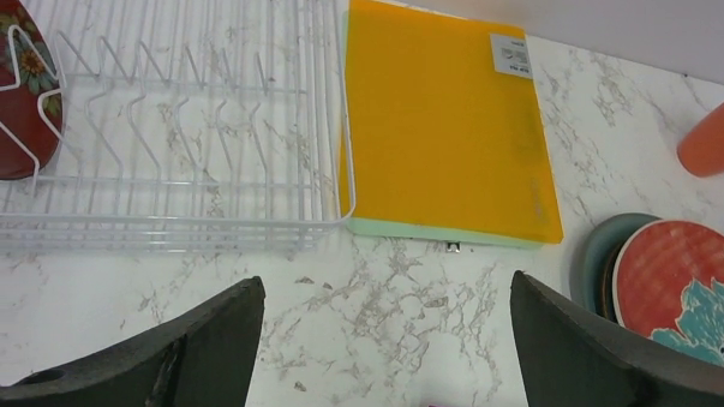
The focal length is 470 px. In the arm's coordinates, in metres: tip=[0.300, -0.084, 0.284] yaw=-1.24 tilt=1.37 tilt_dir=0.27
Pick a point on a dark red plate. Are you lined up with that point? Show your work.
Dark red plate: pixel (22, 96)
Going straight down, the gripper lands at: (294, 403)
Gap right in the picture ≈ -0.238 m
Gap up in the picture ≈ 0.212 m
Picture right, in the arm's axes = (cos(yaw), sin(yaw)) = (cos(-1.24), sin(-1.24)) = (0.325, -0.946)
Picture up, in the arm's axes = (-sin(yaw), cos(yaw)) = (0.946, 0.325)
Move = gap right · picture right + gap up · picture up = -0.238 · (0.325, -0.946) + 0.212 · (0.946, 0.325) = (0.123, 0.294) m
Target = tip + move = (0.300, -0.084) + (0.123, 0.294) = (0.423, 0.210) m
Length of the move = √(0.123² + 0.294²) = 0.319 m
Lined up (within 0.02 m)? 0.319 ≥ 0.02, so no
